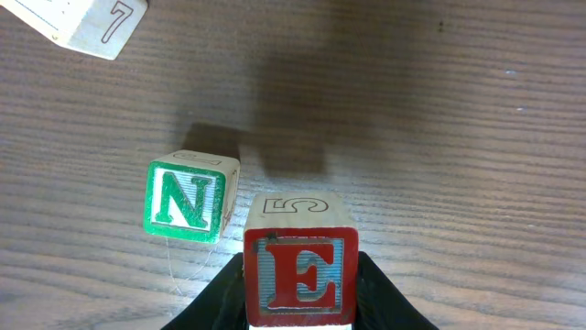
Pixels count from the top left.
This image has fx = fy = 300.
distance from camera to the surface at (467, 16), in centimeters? 12.8 centimeters
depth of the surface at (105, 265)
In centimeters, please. 14.8 centimeters
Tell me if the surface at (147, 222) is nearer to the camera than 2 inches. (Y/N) N
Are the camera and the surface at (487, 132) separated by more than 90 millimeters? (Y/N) Y
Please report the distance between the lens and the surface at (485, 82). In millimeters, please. 133 millimeters
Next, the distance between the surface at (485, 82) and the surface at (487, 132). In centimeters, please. 2.3 centimeters
